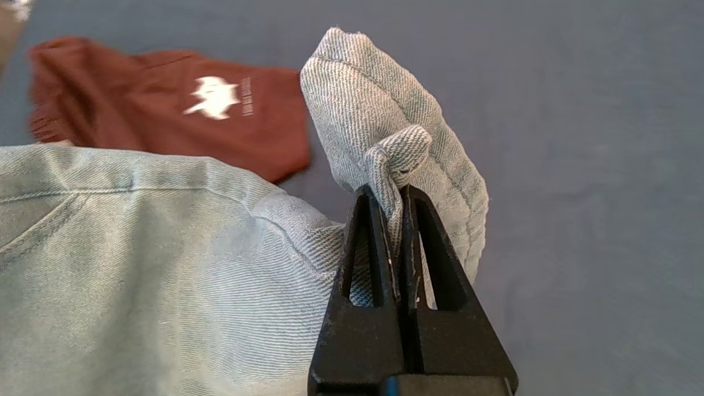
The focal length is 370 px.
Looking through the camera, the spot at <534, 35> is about 0.526 m away.
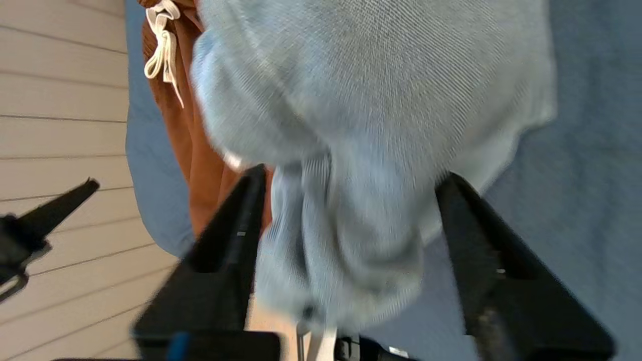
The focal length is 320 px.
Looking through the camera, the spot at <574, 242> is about 0.207 m away.
